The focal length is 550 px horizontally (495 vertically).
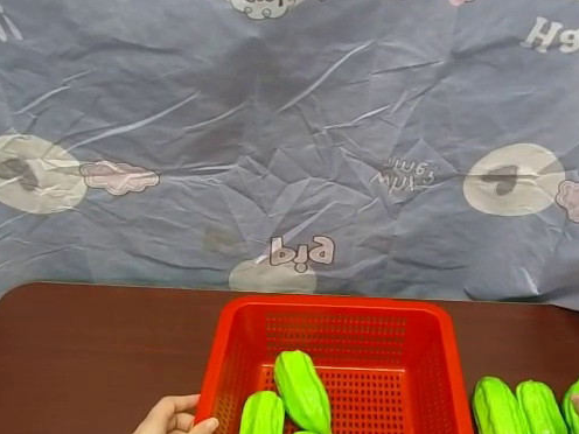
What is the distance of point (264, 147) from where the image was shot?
69.4 cm

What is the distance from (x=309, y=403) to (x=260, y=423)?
0.193ft

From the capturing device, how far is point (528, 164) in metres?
0.703

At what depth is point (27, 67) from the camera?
2.050ft

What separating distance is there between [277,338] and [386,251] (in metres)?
0.249

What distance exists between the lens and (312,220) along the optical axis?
784 millimetres

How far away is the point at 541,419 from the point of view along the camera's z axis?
1.885ft

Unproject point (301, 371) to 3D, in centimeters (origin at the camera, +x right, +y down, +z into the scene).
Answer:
(1.4, 20.2, 63.8)

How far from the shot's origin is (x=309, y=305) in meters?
0.671

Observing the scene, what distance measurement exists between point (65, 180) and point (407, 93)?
0.450 m

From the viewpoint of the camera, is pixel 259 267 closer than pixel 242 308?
No

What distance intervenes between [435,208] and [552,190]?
0.511ft

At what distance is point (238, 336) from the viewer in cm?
64.3

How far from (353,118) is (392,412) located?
39.4 centimetres

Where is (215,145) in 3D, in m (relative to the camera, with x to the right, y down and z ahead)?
(-0.088, -0.096, 0.689)

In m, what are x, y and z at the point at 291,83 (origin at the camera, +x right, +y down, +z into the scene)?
(0.003, -0.161, 0.614)

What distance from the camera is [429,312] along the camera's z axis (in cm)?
63.4

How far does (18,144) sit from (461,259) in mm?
630

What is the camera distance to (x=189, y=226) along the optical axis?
2.621 feet
